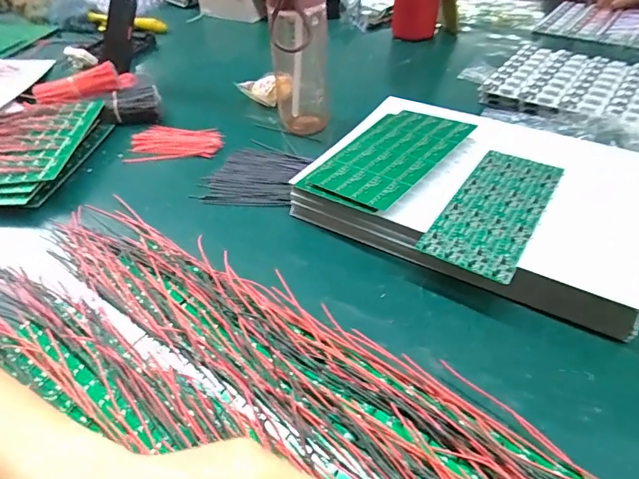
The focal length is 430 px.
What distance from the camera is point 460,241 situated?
14.64 inches

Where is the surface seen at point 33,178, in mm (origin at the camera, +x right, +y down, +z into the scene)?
(-332, -71, 496)

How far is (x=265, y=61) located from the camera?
108.0 centimetres

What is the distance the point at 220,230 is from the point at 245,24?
733 mm

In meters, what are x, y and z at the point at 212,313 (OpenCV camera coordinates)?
(-0.092, 0.064, 0.365)

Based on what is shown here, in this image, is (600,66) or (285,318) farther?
(600,66)

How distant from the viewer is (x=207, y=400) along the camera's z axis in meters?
0.31

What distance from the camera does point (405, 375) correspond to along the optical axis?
1.027 ft

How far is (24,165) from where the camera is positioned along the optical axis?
514 millimetres

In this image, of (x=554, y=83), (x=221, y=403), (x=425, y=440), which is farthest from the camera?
(x=554, y=83)

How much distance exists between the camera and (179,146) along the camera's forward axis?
0.58 meters

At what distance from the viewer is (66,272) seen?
423 millimetres

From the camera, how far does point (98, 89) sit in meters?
0.65

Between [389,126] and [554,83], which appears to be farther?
[554,83]

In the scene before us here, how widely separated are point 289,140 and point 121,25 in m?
0.39

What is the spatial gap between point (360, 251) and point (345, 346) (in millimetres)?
121

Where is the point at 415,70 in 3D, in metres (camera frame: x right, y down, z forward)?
(0.214, -0.378, 0.949)

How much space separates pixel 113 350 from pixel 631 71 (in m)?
0.73

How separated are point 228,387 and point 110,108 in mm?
496

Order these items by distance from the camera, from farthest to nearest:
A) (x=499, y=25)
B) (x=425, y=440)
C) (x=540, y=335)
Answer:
1. (x=499, y=25)
2. (x=540, y=335)
3. (x=425, y=440)

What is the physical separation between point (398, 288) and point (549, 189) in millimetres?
182

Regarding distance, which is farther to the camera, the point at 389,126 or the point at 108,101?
the point at 108,101

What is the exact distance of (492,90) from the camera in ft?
1.99
